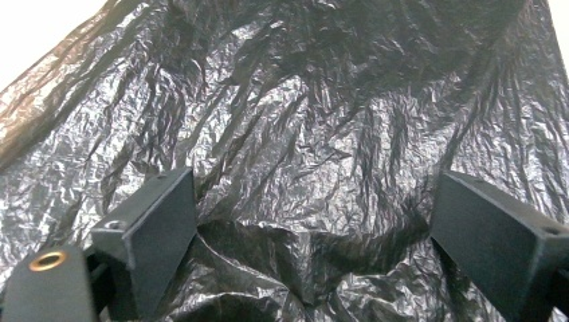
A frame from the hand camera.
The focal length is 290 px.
<question>Determine whether the spot at (540, 87) or the spot at (203, 290) is closer to the camera.</question>
<answer>the spot at (203, 290)</answer>
<question>Give me the range from the camera to the spot at (522, 240). I need it in mm.</question>
<answer>about 66mm</answer>
<question>Which of the spot at (541, 73) and the spot at (309, 279) is the camera farther from?</question>
<answer>the spot at (541, 73)</answer>
<question>Does the spot at (471, 169) lie beyond 220mm of the camera? Yes or no?</question>
<answer>no</answer>
<question>Need depth of the spot at (140, 140) from the camera. I need it in mm.</question>
<answer>about 121mm</answer>
<question>I want to know how far the spot at (522, 240) is from the spot at (471, 169). I need it in mm.</question>
<answer>about 53mm</answer>
